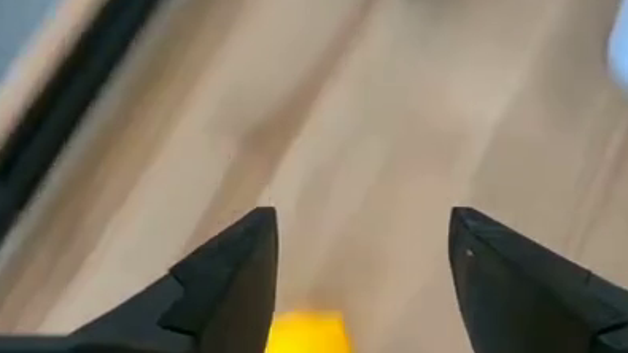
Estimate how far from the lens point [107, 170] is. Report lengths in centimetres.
25.8 centimetres

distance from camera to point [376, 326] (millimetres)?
261 millimetres

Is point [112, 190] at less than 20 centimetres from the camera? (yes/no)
No

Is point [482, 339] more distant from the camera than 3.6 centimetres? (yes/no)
Yes

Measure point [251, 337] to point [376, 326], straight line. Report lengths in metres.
0.189 metres

